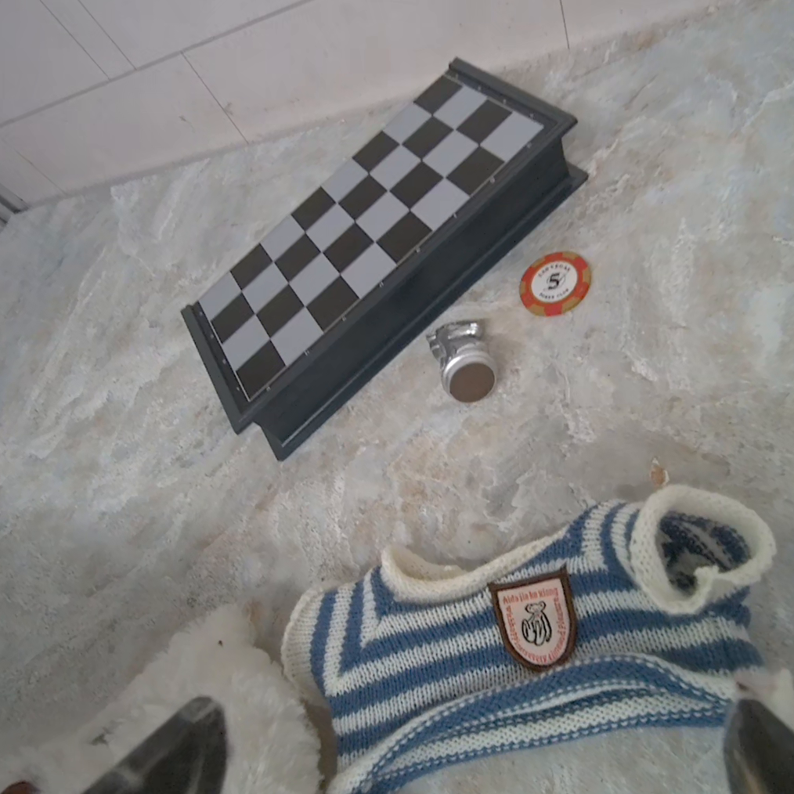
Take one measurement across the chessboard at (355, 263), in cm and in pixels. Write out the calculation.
Real size: about 24.7 cm
Edge pixels: (216, 385), (541, 102)
Size in the image = sqrt((541 - 216)^2 + (385 - 102)^2) = 431 px
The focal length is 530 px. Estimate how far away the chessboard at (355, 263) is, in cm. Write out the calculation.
Distance from the camera = focal length * real size / size in the image = 530 * 24.7 / 431 = 30.4 cm
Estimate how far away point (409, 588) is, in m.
0.234
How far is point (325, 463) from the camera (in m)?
0.309
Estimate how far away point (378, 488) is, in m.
0.289
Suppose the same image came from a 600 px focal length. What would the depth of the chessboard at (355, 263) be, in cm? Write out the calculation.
Distance from the camera = focal length * real size / size in the image = 600 * 24.7 / 431 = 34.4 cm
